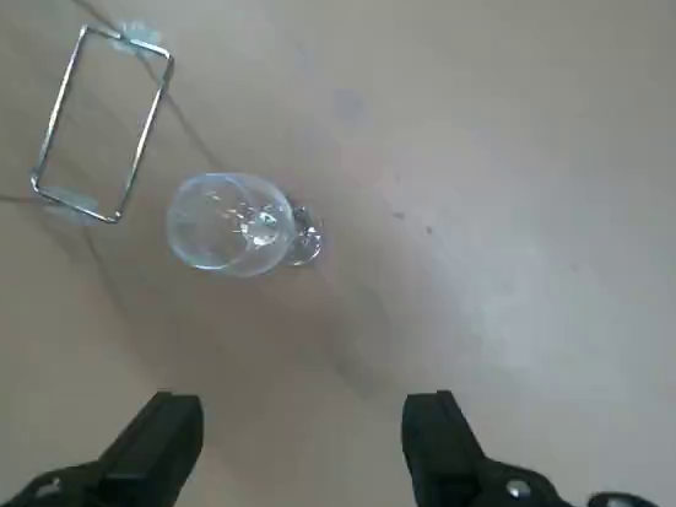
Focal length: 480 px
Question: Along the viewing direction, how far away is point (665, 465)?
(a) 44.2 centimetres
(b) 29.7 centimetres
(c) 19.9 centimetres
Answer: a

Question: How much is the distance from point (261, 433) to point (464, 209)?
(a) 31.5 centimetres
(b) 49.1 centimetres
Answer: a

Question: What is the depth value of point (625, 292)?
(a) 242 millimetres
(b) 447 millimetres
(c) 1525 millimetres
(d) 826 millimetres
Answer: b

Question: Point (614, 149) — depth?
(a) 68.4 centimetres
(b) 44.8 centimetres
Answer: b

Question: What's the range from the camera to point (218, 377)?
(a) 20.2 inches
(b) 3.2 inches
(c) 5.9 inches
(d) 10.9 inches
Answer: a

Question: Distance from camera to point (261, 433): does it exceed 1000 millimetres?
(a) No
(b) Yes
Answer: a

